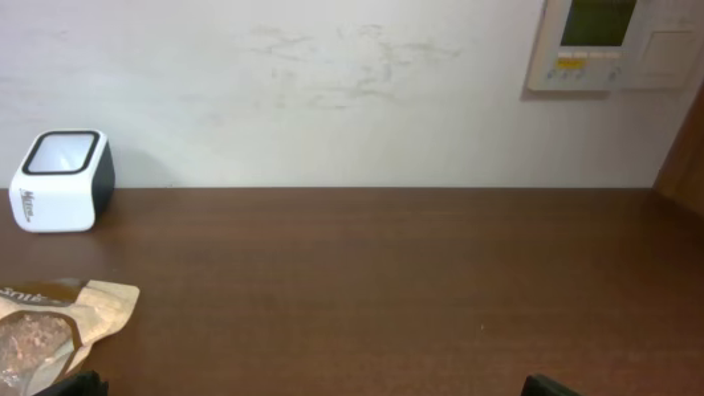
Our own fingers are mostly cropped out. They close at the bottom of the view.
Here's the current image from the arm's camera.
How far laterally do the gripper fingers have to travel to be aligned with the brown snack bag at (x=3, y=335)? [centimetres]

22 centimetres to the left.

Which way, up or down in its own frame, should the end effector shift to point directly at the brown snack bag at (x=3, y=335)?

Down.

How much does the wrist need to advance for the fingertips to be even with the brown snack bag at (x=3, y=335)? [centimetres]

Roughly 17 centimetres.

